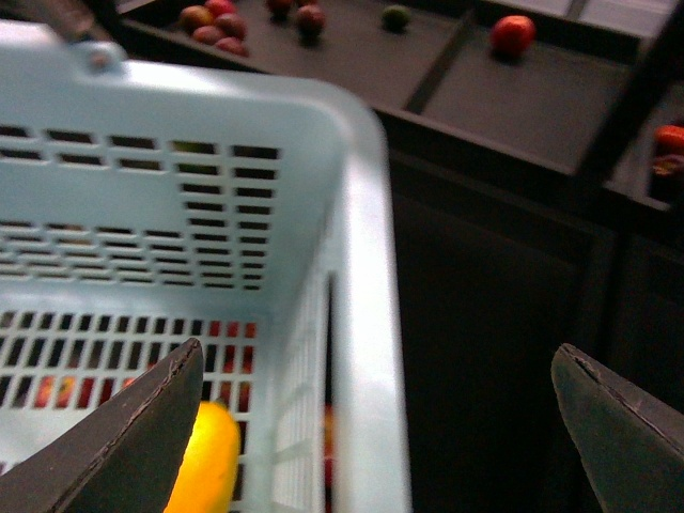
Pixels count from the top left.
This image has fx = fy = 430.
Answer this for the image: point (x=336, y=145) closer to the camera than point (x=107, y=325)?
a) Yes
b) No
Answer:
a)
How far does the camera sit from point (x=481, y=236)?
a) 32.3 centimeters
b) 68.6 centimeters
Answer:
b)
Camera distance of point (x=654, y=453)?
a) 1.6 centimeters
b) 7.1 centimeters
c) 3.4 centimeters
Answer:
b)
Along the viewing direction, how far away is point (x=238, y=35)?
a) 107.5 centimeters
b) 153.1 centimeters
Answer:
a)
